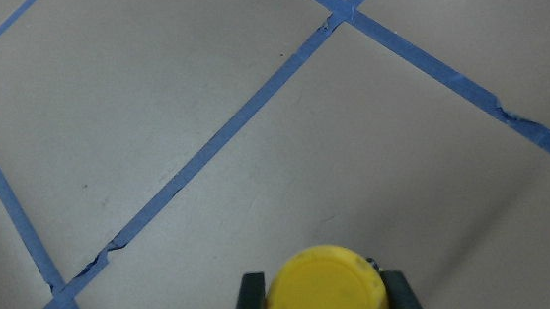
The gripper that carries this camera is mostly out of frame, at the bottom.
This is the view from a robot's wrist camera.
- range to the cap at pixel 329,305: 140 millimetres.
